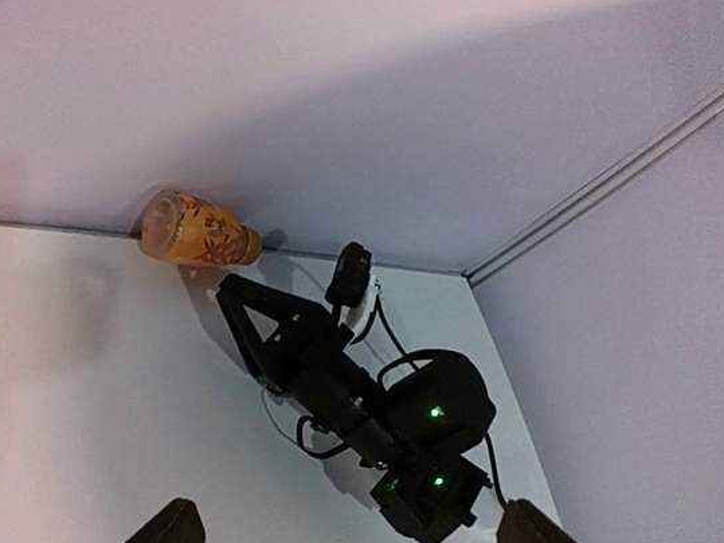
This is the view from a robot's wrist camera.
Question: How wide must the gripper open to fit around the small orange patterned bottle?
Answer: The real width of the small orange patterned bottle is roughly 6.4 cm.

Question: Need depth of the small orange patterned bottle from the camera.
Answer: Relative to the camera, the small orange patterned bottle sits at a depth of 37.7 cm.

